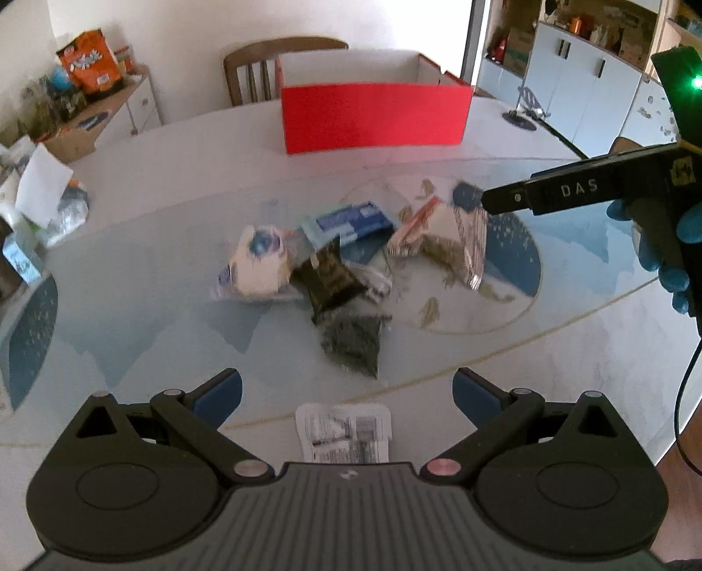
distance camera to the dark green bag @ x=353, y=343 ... 25.0 cm
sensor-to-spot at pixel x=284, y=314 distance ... 28.8 cm
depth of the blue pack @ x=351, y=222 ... 33.8 cm
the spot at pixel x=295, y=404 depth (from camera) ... 24.1 cm
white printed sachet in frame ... Yes
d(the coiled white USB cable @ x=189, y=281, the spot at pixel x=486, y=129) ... Not in view
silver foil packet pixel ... x=465, y=246
